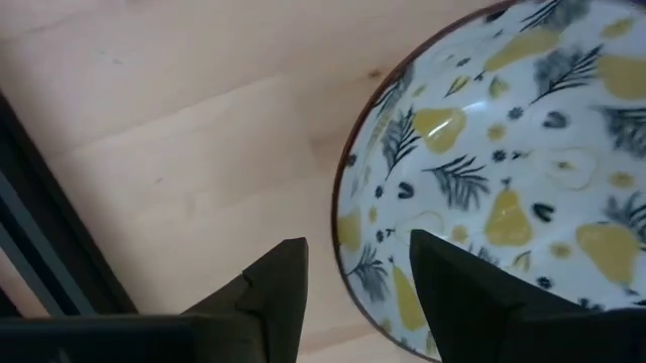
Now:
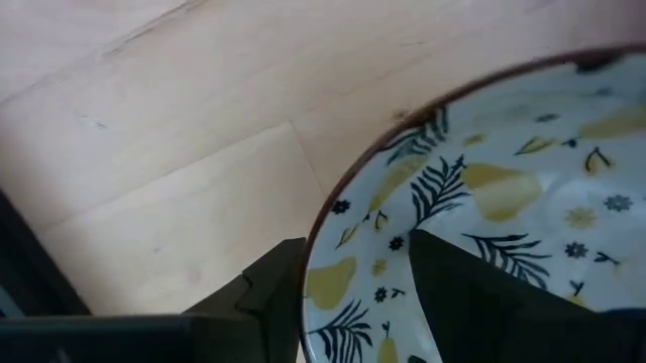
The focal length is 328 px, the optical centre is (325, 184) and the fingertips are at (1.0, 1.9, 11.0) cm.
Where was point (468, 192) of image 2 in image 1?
[419, 135]
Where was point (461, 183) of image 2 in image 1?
[413, 129]
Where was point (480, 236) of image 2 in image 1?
[435, 167]
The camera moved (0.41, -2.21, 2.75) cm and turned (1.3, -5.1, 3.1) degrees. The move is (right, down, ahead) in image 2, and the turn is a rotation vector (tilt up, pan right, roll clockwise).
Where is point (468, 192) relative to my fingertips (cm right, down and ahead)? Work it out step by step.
Same point in image 1: (419, 135)
Lens distortion: small
Corrected for the turn = (419, 135) rotated by (-1.3, 5.1, -3.1) degrees = (448, 135)
Parallax in y = 135 - 192 = -57 px
Pixels from centre = 135 - 184 = -49 px
Depth = (focal length * move down - pixels from centre * move ahead) / parallax = (328 * (-2.21) - (-49) * 2.75) / (-57) = (-724.88 - (-134.75)) / (-57) = -590.13 / (-57) = 10.4 cm
Right of the camera = (x - centre x) * depth / focal length = (468 - 325) * 10.4 / 328 = 4.5 cm
Down from the camera = (y - centre y) * depth / focal length = (192 - 184) * 10.4 / 328 = 0.3 cm
From the fingertips = (right, down, depth) - fingertips = (4.5, 0.3, 10.4) - (1.0, 1.9, 11.0) = (3.5, -1.6, -0.6) cm
Is that point where the fingertips would close? maybe
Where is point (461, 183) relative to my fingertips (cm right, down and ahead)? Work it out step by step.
Same point in image 1: (413, 129)
Lens distortion: small
Corrected for the turn = (413, 129) rotated by (-1.3, 5.1, -3.1) degrees = (442, 130)
Parallax in y = 130 - 183 = -53 px
Pixels from centre = 130 - 184 = -54 px
Depth = (focal length * move down - pixels from centre * move ahead) / parallax = (328 * (-2.21) - (-54) * 2.75) / (-53) = (-724.88 - (-148.5)) / (-53) = -576.38 / (-53) = 10.9 cm
Right of the camera = (x - centre x) * depth / focal length = (461 - 325) * 10.9 / 328 = 4.5 cm
Down from the camera = (y - centre y) * depth / focal length = (183 - 184) * 10.9 / 328 = 0.0 cm
From the fingertips = (right, down, depth) - fingertips = (4.5, 0.0, 10.9) - (1.0, 1.9, 11.0) = (3.5, -1.9, -0.1) cm
Is that point where the fingertips would close? no
